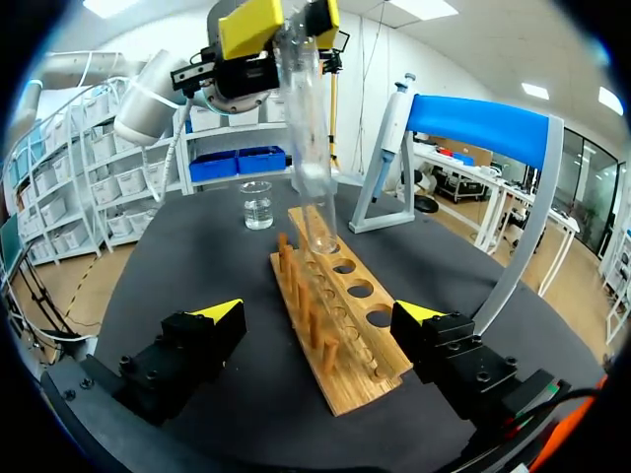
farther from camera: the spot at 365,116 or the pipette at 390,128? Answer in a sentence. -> Depth comparison of the spot at 365,116 and the pipette at 390,128: the farther is the spot at 365,116.
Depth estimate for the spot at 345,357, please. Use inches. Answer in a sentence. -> From the viewpoint of this photo, the spot at 345,357 is 6.7 inches away.
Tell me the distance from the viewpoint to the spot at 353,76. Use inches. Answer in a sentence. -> The range from the camera to the spot at 353,76 is 79.8 inches.
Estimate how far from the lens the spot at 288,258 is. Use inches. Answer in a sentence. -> The distance from the camera to the spot at 288,258 comes out to 8.5 inches.
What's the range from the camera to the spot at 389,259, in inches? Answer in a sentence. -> From where the picture was taken, the spot at 389,259 is about 12.8 inches away.
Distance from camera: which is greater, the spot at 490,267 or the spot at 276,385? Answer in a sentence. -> Of the spot at 490,267 and the spot at 276,385, the camera is farther from the spot at 490,267.
